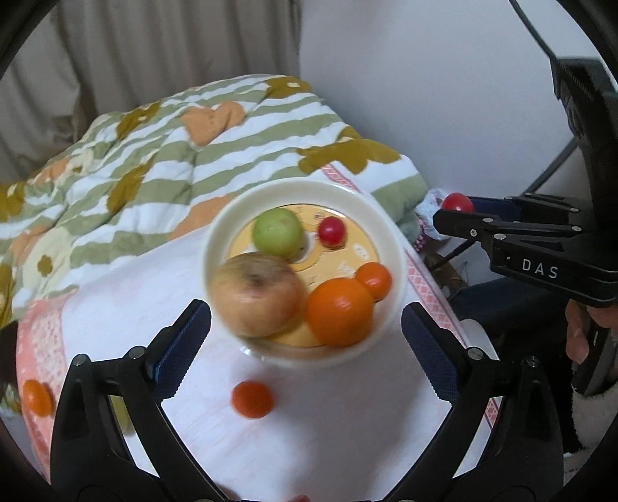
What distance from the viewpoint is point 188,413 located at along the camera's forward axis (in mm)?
156

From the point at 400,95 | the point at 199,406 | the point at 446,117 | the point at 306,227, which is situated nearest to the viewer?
the point at 199,406

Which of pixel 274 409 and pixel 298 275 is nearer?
pixel 274 409

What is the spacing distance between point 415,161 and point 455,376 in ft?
2.536

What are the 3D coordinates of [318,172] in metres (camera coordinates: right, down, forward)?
(0.015, -0.093, 0.340)

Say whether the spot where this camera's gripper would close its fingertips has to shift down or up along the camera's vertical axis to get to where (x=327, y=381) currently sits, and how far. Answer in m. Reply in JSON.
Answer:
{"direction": "down", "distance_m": 0.097}

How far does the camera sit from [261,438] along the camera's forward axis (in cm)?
15.2

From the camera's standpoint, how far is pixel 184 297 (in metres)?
0.220

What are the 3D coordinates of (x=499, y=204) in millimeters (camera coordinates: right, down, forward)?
(147, -24, 138)

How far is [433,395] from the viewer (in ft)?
0.569

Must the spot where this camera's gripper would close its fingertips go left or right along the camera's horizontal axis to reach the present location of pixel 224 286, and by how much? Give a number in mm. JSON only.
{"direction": "left", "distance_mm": 59}

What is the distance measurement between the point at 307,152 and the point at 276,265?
0.445 metres

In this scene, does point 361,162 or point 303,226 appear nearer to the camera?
point 303,226

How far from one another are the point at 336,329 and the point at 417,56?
71.6 centimetres

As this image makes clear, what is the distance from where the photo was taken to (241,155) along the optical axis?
2.000ft

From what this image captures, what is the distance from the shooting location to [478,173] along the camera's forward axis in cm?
50.0

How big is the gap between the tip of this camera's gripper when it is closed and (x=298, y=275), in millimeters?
106

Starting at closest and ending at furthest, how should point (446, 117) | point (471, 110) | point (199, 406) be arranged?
point (199, 406)
point (471, 110)
point (446, 117)

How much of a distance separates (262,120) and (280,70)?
692mm

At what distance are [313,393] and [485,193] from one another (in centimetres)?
62.7

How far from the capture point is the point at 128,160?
1.901 ft

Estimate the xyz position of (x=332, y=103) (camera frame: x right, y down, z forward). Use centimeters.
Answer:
(11.3, -59.8, 95.1)

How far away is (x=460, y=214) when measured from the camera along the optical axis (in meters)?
0.134

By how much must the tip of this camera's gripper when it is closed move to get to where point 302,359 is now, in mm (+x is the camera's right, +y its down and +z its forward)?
(-4, 64, 41)

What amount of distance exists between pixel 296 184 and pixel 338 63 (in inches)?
32.56

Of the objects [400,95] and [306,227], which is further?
[400,95]

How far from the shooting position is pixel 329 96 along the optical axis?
942 millimetres
